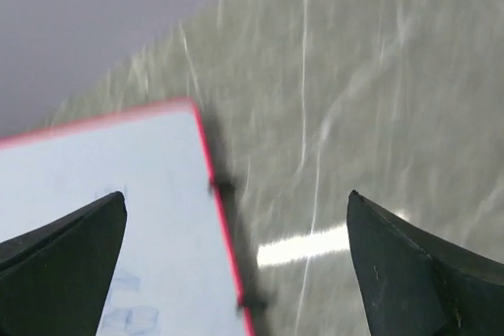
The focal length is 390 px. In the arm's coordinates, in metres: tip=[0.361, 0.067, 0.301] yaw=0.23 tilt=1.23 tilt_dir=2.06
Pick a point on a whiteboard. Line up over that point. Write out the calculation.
Whiteboard: pixel (173, 334)
Going straight down, the gripper lands at: (422, 238)
Error right in the picture ≈ -0.254 m
Error up in the picture ≈ -0.101 m
Picture right, in the arm's axes = (cos(yaw), sin(yaw)) = (cos(0.23), sin(0.23)) = (0.974, 0.228)
Picture up, in the arm's axes = (-sin(yaw), cos(yaw)) = (-0.228, 0.974)
Move = error right · picture right + error up · picture up = -0.254 · (0.974, 0.228) + (-0.101) · (-0.228, 0.974) = (-0.224, -0.156) m
Goal = tip + move = (0.361, 0.067) + (-0.224, -0.156) = (0.137, -0.089) m
Distance to move = √((-0.224)² + (-0.156)²) = 0.273 m
Lined up to begin with (within 0.02 m)? 0.273 ≥ 0.02, so no
